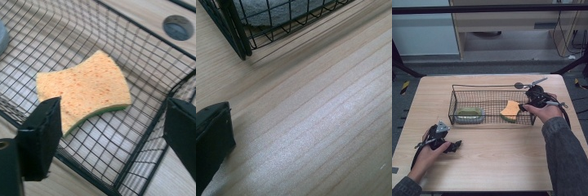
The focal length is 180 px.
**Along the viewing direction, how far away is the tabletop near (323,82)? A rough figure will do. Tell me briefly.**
It's 114 millimetres away.

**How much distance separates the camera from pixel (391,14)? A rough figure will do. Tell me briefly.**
Looks like 139 millimetres.

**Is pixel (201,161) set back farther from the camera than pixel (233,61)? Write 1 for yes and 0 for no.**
0

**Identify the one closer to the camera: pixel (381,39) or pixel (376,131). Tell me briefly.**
Looks like pixel (376,131).

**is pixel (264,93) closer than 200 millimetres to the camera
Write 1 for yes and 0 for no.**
1

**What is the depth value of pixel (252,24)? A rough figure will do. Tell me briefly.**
It's roughly 125 millimetres from the lens.

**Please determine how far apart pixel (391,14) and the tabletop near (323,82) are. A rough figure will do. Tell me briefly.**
Straight line: 86 millimetres.

